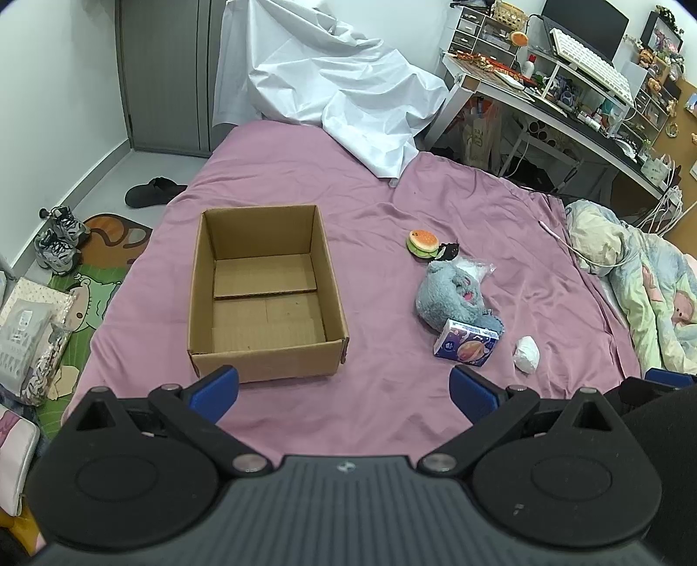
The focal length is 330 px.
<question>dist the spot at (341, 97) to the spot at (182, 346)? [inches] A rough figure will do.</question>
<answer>Roughly 28 in</answer>
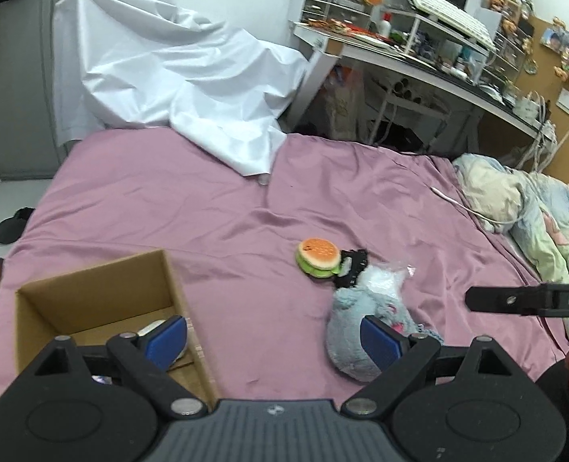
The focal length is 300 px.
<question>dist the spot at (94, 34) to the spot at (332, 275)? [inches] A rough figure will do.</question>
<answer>Roughly 28 in</answer>
